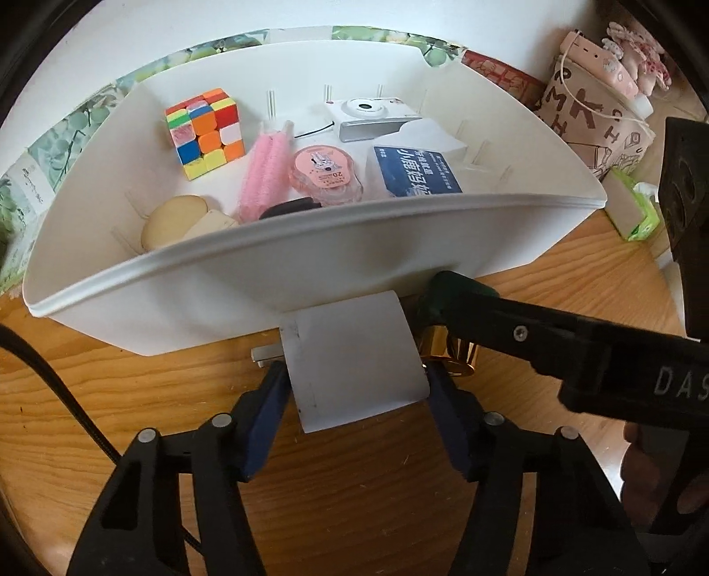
I'm wondering how far the blue box at (414, 171) is from the white bin at (311, 230). Roughly 12.1 cm.
What's the actual width across the white charger block? Roughly 5.4 cm.
If you measured from the camera, would the blue box or the white charger block be closer? The white charger block.
